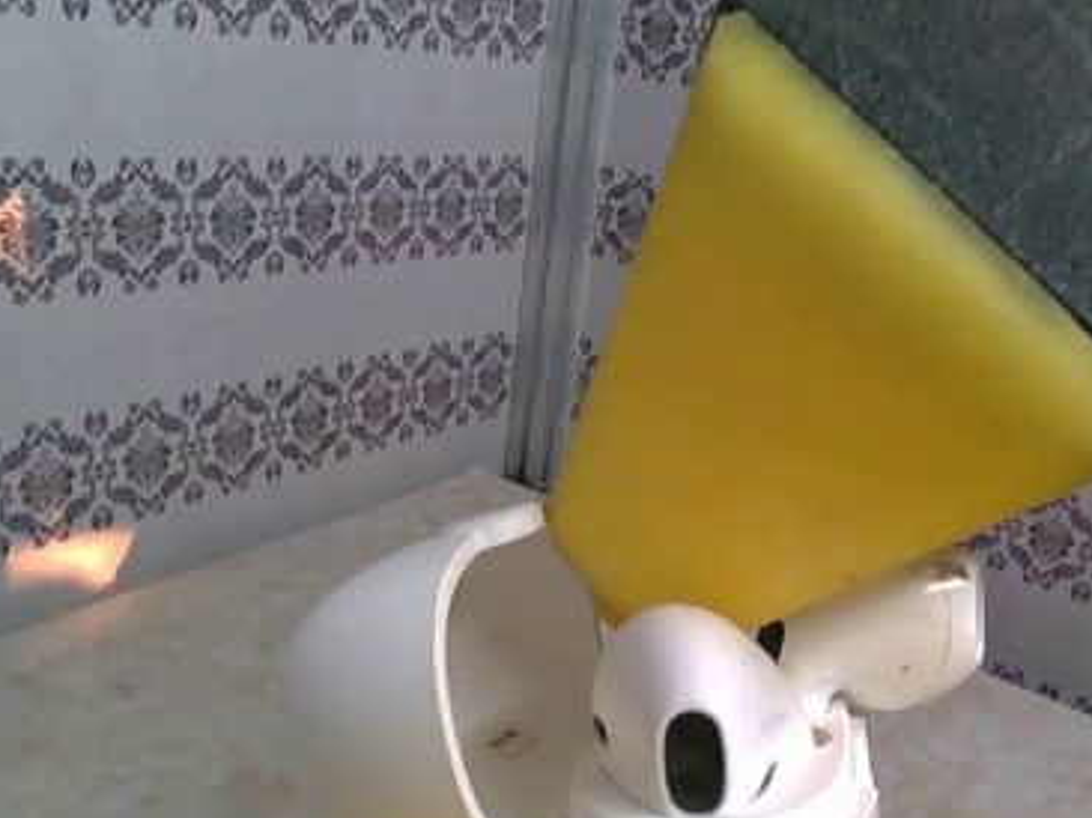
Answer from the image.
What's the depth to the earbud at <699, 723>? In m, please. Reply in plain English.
Relative to the camera, the earbud at <699, 723> sits at a depth of 0.072 m.
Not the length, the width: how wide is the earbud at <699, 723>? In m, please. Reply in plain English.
Measured across, the earbud at <699, 723> comes to 0.014 m.
